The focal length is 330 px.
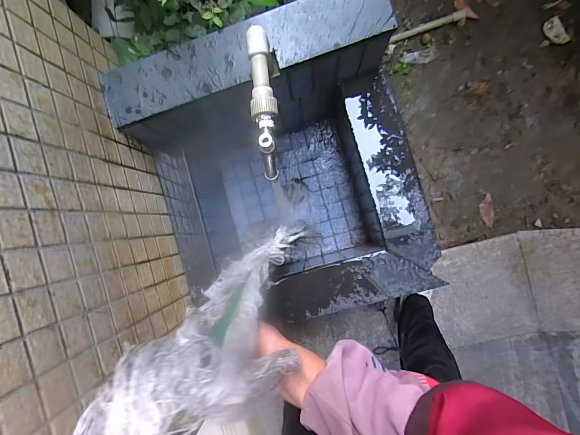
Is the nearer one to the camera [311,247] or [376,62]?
[376,62]

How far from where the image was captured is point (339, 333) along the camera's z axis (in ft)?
3.455

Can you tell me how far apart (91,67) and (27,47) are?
159 millimetres

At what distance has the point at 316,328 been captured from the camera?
106.5 cm

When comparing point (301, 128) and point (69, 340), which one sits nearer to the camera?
point (69, 340)

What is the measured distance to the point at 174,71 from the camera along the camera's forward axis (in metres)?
0.629

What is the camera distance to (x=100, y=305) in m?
0.485

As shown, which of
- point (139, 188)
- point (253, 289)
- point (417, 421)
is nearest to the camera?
point (417, 421)

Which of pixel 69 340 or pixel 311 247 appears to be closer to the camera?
pixel 69 340

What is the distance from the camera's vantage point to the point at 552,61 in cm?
102.2

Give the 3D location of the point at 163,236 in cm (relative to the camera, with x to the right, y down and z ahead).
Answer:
(-28.8, 4.3, 74.2)

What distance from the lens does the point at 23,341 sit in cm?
35.2

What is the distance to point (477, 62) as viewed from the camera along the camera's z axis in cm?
104.9

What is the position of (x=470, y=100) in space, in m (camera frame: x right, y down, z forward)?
(0.549, -0.354, 1.061)

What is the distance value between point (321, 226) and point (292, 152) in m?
0.251

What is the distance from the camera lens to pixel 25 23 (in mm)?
503

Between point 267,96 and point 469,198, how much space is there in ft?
2.686

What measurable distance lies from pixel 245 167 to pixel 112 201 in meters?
0.504

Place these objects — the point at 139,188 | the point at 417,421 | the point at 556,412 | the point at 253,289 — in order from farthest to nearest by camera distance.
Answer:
the point at 556,412, the point at 139,188, the point at 253,289, the point at 417,421

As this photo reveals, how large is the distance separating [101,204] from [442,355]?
744mm

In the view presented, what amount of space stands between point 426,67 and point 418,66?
0.024 meters

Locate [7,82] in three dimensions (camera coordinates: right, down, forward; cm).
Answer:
(-37.7, -17.9, 43.2)

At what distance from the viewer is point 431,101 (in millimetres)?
1064
